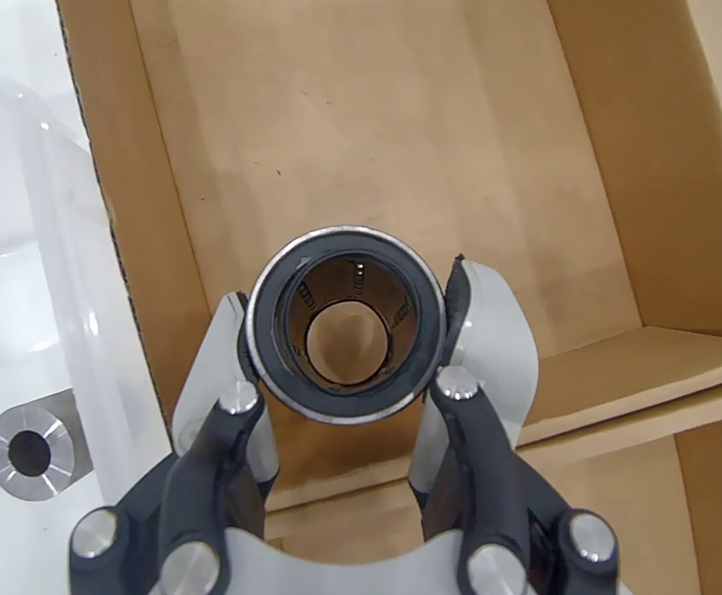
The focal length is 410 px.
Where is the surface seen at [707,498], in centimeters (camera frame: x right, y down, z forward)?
(16.7, 9.7, 18.5)

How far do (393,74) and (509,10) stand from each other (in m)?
0.07

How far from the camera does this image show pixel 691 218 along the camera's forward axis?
15.3 centimetres

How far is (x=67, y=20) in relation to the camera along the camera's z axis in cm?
13.6

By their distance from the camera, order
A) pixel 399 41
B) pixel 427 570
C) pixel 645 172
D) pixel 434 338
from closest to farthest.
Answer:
pixel 427 570 → pixel 434 338 → pixel 645 172 → pixel 399 41

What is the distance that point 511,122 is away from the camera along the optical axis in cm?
19.6

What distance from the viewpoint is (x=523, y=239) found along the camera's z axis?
0.20m

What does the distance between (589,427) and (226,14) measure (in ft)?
0.80

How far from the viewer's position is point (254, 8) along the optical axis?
0.644 feet

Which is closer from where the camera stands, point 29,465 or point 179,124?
point 29,465

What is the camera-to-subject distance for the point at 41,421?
0.494ft

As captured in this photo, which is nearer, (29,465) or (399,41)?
(29,465)

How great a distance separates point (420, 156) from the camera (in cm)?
19.6

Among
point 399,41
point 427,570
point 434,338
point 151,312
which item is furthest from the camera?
point 399,41

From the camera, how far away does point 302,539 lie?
7.83 inches

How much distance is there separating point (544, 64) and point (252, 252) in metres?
0.17

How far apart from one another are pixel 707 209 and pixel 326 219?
0.513ft

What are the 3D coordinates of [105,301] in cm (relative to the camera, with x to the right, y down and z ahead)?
(-7.4, 0.1, 11.6)

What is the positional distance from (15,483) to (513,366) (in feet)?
0.61

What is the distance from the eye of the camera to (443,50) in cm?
19.6

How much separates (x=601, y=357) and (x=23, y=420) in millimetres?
236

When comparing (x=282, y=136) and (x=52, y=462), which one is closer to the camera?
(x=52, y=462)

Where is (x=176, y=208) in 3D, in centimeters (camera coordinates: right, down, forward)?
(-8.8, -4.2, 19.2)
